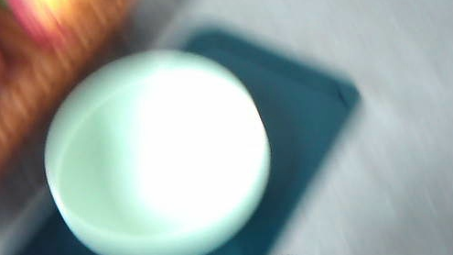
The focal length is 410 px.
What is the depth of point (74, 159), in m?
0.264
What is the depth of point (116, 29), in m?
0.355
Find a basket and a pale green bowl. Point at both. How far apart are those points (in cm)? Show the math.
Basket: at (42, 74), depth ≈ 27.6 cm
Pale green bowl: at (157, 154), depth ≈ 30.1 cm
Difference across the image ≈ 8.8 cm
Depth difference = 30.1 − 27.6 = 2.5 cm
Straight-line distance = √(difference across the image² + depth difference²) = √(8.8² + 2.5²) = 9.1 cm
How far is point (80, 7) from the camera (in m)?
0.301
